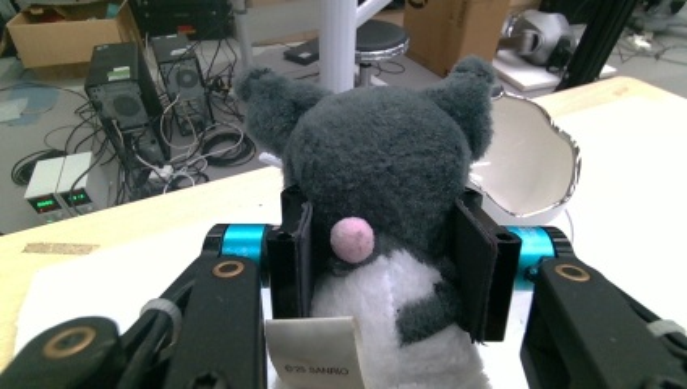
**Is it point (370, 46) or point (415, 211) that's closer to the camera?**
point (415, 211)

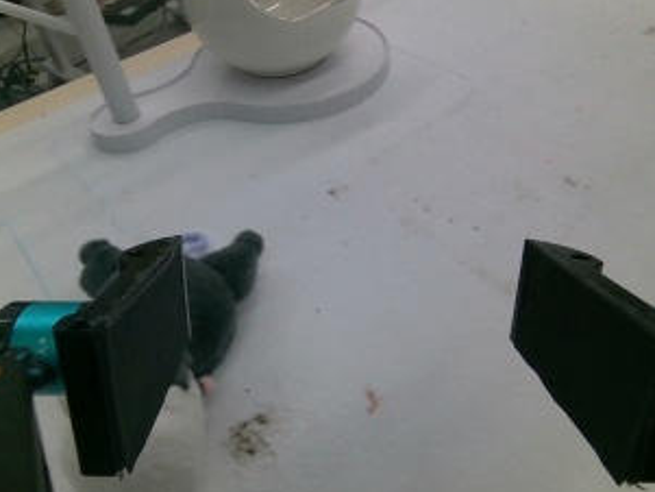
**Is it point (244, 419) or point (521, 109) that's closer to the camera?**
point (244, 419)

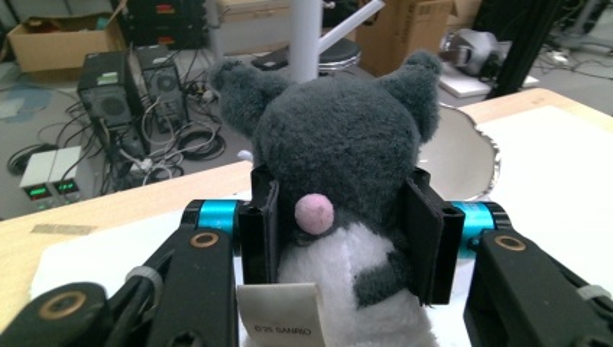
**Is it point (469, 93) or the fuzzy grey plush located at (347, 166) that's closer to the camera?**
the fuzzy grey plush located at (347, 166)

